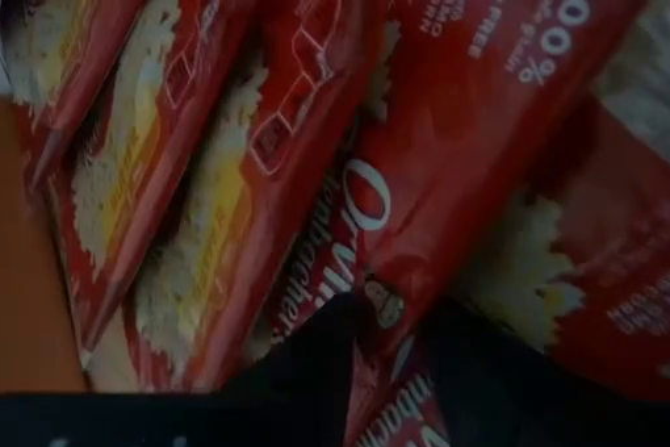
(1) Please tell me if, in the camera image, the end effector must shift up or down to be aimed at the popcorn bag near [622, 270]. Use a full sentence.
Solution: In the camera picture, the jaws need to travel toward the popcorn bag near [622, 270] by going up.
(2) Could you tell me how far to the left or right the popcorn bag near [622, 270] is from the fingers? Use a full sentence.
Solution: For the fingers to line up with the popcorn bag near [622, 270], the hand should shift 3.5 cm right.
